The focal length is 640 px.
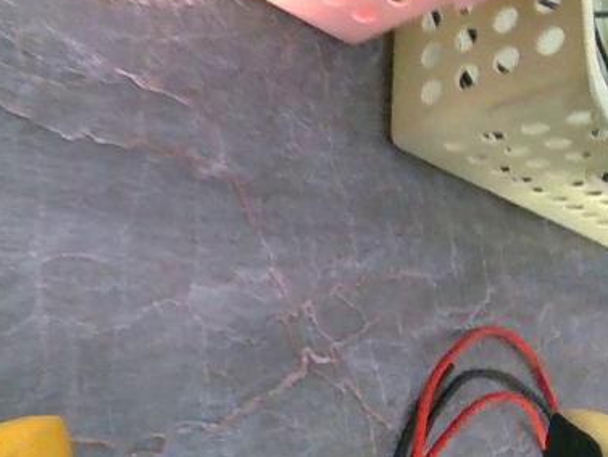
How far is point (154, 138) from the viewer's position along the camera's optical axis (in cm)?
18.0

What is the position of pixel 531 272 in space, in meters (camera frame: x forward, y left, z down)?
(0.298, -0.106, 0.020)

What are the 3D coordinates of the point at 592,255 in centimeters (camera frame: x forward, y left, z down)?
(34.0, -15.4, 1.5)

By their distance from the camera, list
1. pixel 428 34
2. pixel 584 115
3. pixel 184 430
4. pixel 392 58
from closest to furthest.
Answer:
pixel 184 430 → pixel 584 115 → pixel 428 34 → pixel 392 58

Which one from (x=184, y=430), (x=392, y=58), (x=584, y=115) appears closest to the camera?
(x=184, y=430)

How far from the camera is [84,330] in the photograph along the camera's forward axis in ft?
0.52

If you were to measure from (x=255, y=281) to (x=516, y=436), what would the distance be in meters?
0.15

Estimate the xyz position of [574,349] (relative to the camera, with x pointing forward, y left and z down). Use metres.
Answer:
(0.312, -0.132, 0.059)

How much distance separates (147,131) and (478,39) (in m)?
0.11

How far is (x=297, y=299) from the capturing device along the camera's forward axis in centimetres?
20.5

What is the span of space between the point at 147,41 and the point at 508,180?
154 millimetres

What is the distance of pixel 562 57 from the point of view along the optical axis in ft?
0.60

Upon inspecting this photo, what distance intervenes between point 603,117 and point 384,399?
0.12 m

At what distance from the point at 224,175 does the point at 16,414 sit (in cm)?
8.7

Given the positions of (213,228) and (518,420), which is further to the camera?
(518,420)

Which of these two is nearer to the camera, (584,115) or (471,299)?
(584,115)

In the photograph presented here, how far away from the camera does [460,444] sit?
0.24 meters

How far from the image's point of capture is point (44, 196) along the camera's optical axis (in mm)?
157

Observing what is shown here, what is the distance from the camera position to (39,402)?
0.15 m

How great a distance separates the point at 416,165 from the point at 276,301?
9.1 centimetres

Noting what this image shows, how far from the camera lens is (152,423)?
0.547ft

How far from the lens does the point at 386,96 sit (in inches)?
9.82
